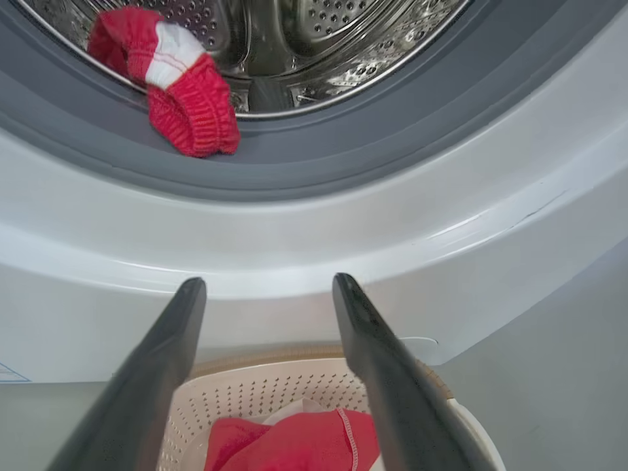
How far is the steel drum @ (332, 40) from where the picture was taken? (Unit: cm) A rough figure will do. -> 45 centimeters.
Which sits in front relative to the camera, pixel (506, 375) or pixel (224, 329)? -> Pixel (224, 329).
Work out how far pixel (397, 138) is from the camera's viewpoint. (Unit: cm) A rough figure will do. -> 17 centimeters.
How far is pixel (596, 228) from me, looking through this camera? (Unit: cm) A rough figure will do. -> 24 centimeters.
